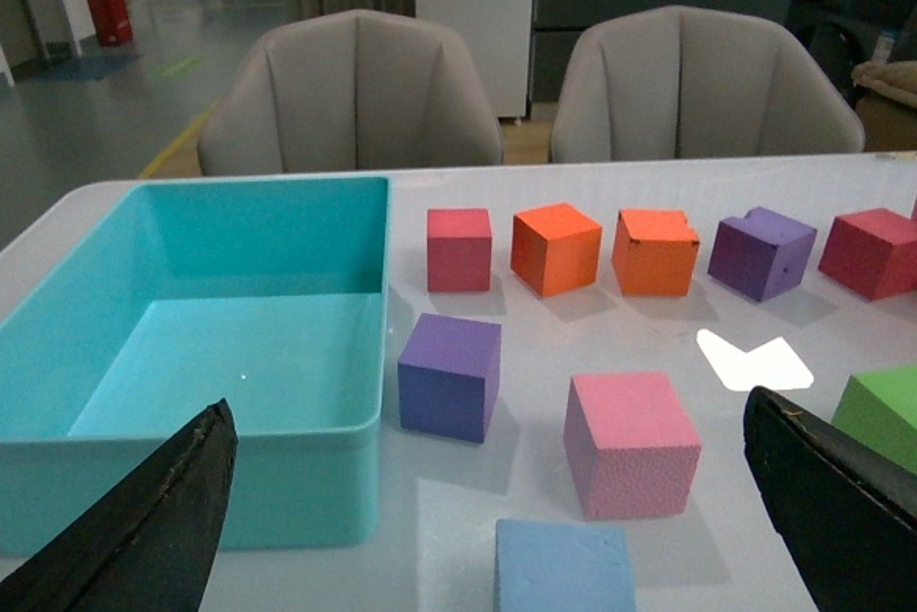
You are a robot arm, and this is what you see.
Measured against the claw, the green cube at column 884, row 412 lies right.
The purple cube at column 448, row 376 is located 0.299 m from the end effector's fingertips.
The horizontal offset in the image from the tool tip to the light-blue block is 0.058 m right.
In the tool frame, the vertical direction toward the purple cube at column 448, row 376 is down.
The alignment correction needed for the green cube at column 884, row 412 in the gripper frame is 0.265 m right and 0.187 m down.
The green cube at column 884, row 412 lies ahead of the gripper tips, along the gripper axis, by 0.191 m.
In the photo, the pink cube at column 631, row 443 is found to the right of the gripper.
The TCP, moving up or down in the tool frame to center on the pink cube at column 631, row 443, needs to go 0.186 m down.
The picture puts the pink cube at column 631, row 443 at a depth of 0.340 m.
